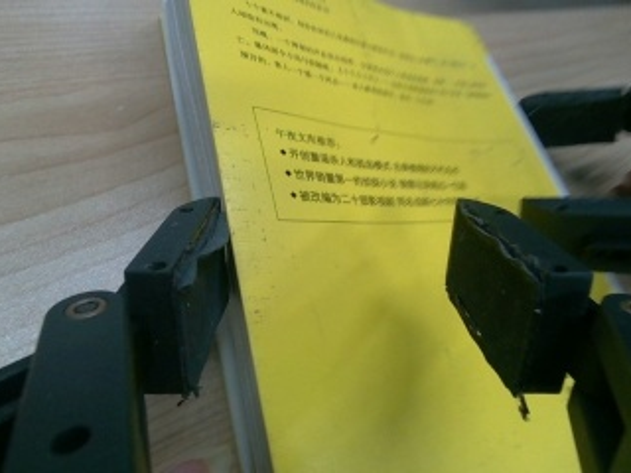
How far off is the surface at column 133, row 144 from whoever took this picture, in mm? 132 mm
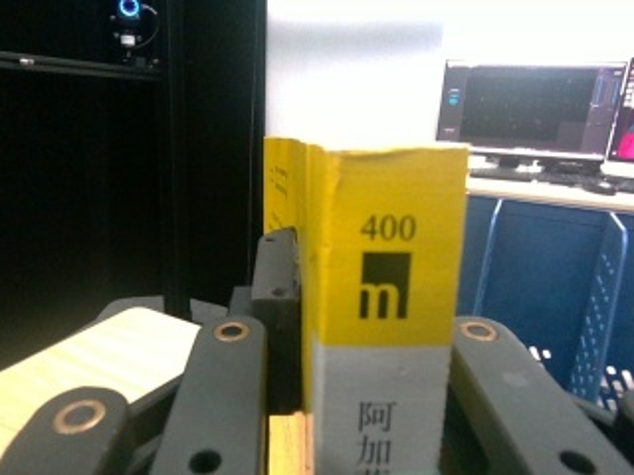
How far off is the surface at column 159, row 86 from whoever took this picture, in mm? 1522 mm
